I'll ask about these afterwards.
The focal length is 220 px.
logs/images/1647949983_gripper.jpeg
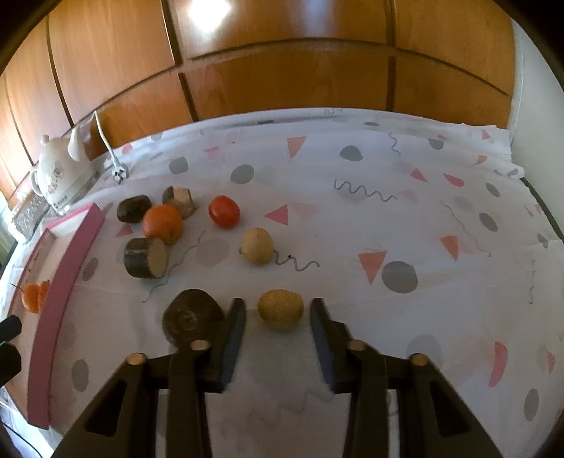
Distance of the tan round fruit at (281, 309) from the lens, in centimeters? 12.0 centimetres
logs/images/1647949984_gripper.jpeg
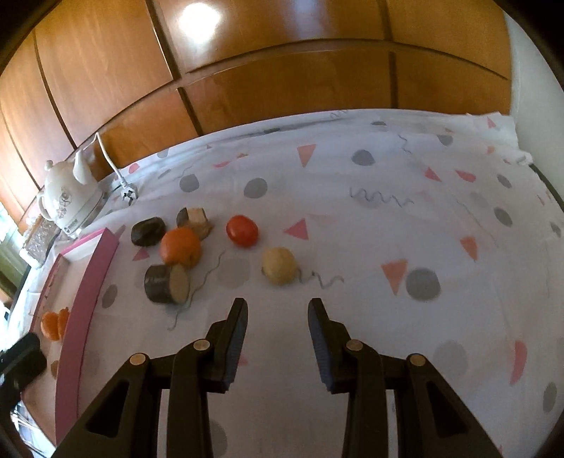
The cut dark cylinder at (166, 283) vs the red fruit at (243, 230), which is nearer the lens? the cut dark cylinder
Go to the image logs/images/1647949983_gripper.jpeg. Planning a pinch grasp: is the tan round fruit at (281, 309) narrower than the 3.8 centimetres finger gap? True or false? true
